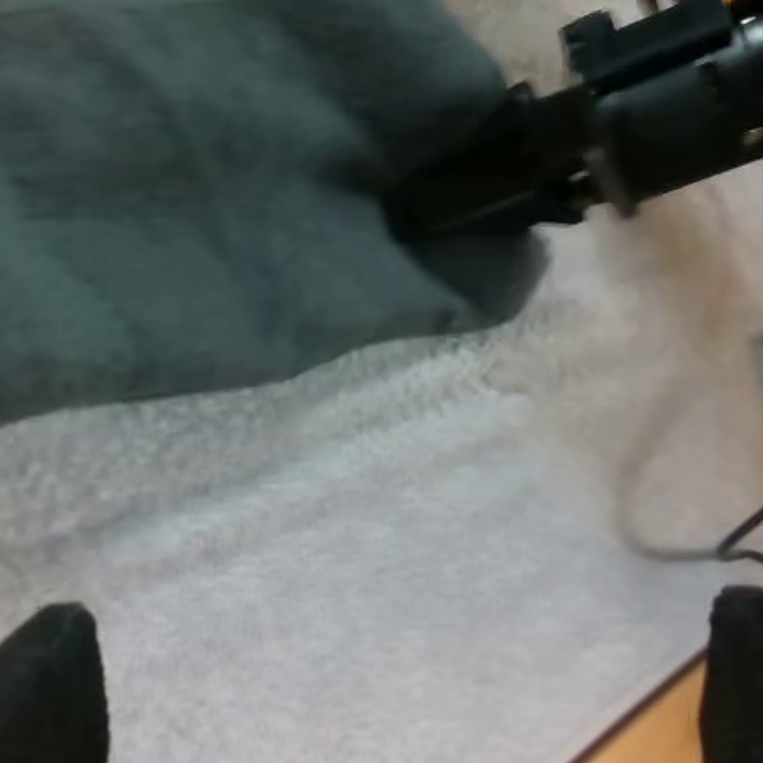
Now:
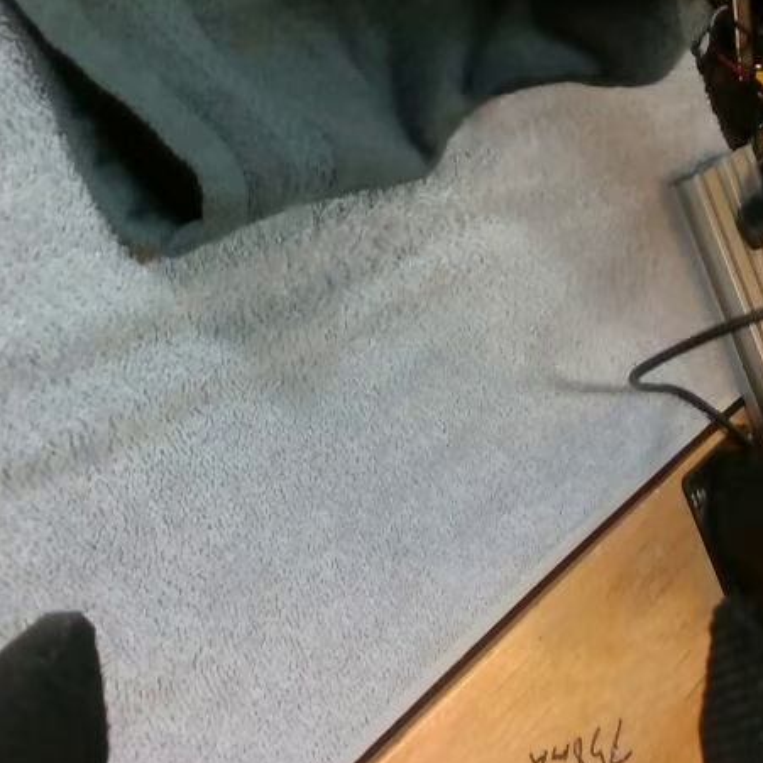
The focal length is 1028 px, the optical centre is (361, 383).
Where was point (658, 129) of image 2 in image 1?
[749, 290]
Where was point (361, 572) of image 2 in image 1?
[450, 698]
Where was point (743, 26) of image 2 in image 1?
out of view
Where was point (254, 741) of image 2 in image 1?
out of view
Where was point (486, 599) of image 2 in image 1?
[566, 737]
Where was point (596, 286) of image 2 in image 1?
[685, 436]
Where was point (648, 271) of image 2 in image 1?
[735, 425]
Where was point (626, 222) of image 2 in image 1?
[716, 376]
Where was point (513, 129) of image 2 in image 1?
[614, 283]
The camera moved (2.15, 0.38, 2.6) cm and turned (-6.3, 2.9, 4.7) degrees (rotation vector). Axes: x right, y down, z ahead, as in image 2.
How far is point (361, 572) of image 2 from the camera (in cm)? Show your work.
In image 1: (450, 698)
Lens distortion: small
Corrected for the turn = (450, 698) rotated by (6.3, -2.9, -4.7) degrees = (416, 571)
Parallax in x = 416 - 361 = 55 px
Pixels from centre = 416 - 361 = 55 px
Depth = (focal length · move right - pixels from centre · move ahead) / parallax = (1028 · 2.15 - 55 · 2.6) / 55 = (2210.2 - 143) / 55 = 2067.2 / 55 = 37.6 cm
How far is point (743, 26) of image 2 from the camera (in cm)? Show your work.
In image 1: out of view, so can't triangulate
Depth ≈ 119.7 cm
